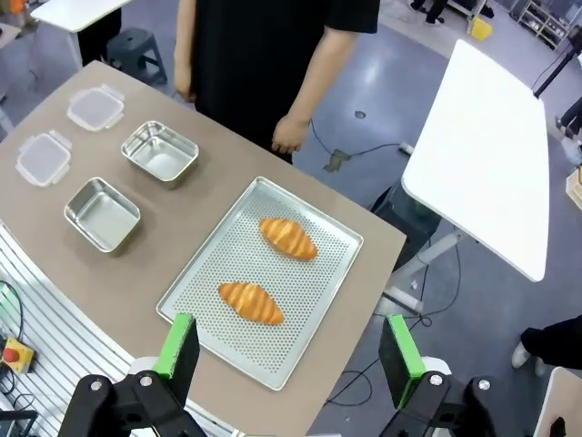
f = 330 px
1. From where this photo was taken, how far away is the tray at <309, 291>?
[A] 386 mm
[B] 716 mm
B
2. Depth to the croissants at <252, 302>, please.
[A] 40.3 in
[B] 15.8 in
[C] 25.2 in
C
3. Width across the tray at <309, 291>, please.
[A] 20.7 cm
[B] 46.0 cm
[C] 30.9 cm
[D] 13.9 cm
C
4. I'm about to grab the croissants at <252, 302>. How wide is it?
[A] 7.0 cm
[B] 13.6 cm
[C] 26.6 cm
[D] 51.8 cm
A
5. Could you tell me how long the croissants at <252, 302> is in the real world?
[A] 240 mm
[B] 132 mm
B
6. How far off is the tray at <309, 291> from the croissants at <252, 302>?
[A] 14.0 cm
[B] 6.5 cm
A
